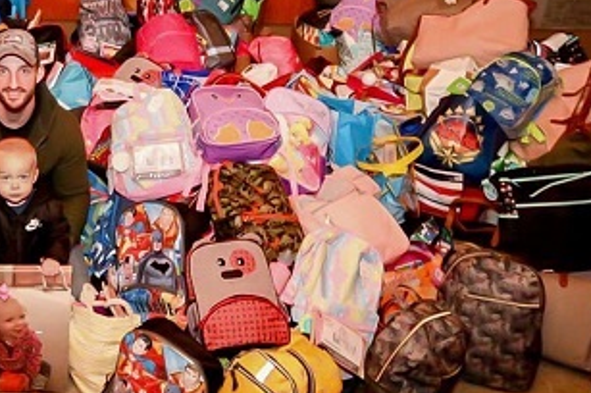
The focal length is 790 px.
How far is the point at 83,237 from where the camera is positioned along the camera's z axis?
10.4 feet

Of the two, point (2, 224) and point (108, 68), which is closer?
point (2, 224)

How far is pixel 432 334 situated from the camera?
2.88 meters

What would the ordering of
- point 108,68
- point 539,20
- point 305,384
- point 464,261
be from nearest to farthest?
point 305,384, point 464,261, point 108,68, point 539,20

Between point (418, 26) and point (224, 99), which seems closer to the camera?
point (224, 99)

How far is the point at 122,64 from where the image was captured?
3998 millimetres

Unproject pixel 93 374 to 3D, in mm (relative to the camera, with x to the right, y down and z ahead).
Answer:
(-705, 618, 2745)

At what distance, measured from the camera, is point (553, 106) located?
3.84 m

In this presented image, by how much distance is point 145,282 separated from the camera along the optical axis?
9.52 feet

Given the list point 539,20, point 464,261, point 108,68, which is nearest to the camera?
point 464,261

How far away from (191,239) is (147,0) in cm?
196

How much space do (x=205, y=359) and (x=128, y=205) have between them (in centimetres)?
82

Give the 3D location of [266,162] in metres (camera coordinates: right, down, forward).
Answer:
(-0.13, -0.15, 3.49)

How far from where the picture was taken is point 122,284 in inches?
115

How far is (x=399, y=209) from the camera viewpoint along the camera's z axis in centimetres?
364

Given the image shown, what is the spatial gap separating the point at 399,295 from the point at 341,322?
27 cm

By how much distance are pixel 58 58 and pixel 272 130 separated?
4.59ft

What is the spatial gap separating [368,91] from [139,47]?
127 cm

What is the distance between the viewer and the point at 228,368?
272cm

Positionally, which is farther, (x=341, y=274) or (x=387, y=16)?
(x=387, y=16)

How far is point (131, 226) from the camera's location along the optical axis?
9.89 feet

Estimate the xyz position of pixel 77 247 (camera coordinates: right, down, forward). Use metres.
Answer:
(-0.87, 0.21, 3.12)

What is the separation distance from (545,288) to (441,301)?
0.39 meters
